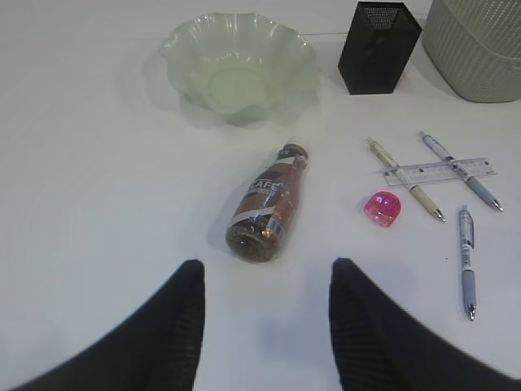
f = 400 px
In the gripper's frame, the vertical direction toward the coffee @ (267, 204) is down.
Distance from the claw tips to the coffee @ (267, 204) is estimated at 28 cm.
